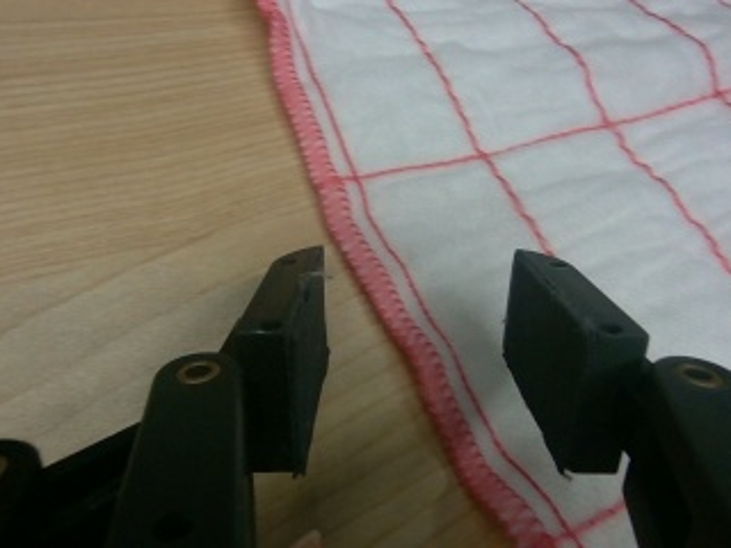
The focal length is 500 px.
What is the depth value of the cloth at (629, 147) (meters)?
0.154 meters
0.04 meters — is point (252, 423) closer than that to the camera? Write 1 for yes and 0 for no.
0
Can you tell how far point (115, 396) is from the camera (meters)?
0.099 meters
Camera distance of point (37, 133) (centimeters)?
12.5 centimeters
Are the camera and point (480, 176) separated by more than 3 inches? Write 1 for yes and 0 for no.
1
